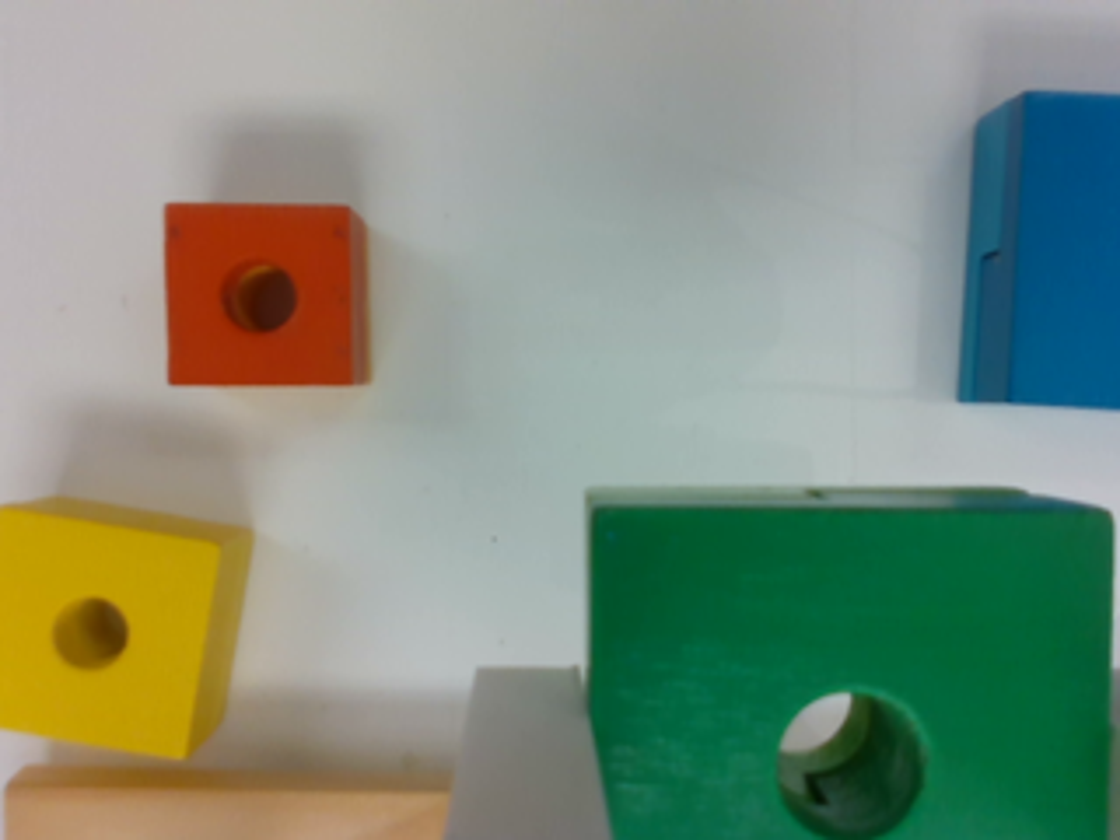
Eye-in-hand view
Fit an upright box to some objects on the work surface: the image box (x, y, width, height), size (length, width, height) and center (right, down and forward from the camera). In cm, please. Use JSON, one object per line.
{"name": "red wooden block", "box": [164, 203, 207, 182], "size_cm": [4.1, 3.9, 2.9], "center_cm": [-6.6, -2.8, 25.1]}

